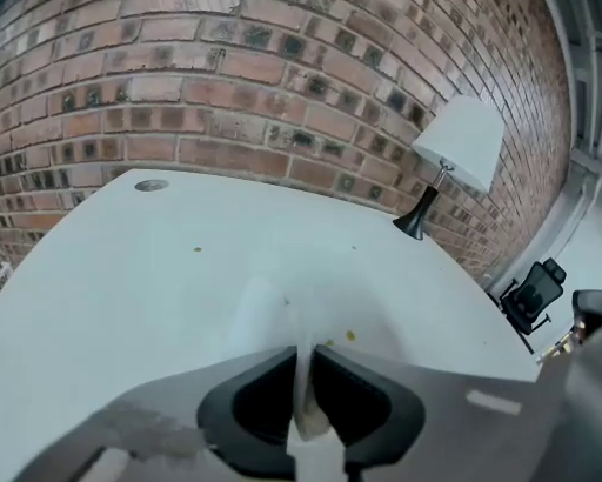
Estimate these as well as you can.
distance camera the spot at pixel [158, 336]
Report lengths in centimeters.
Around 9.2 cm.

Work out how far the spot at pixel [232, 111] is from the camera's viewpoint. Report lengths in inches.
That's 11.8 in.

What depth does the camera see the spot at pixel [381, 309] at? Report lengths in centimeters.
Around 17.7 cm.

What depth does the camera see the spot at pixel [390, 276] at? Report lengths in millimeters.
It's 235 mm away.

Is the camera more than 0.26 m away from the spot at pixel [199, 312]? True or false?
False.

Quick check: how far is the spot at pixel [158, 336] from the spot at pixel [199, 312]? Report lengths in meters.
I'd say 0.035 m.

